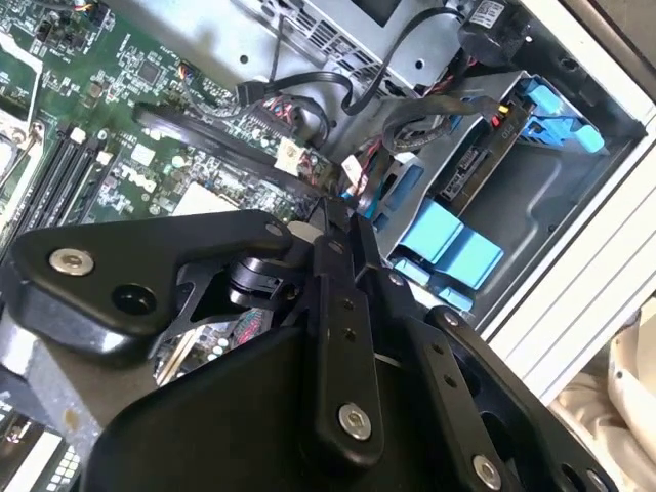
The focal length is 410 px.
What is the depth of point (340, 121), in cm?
32.3
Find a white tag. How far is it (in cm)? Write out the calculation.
Position in the image: (290, 154)
Edge pixels: (277, 154), (300, 160)
Size in pixels = √((300 - 277)² + (160 - 154)²) = 24 px
Physical size ≈ 1.9 cm
Distance from the camera = focal length · physical size / size in pixels = 410 · 1.9 / 24 = 32.5 cm
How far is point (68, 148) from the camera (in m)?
0.277
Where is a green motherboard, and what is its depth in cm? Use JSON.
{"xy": [78, 163], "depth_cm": 28.0}
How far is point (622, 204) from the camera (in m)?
0.399
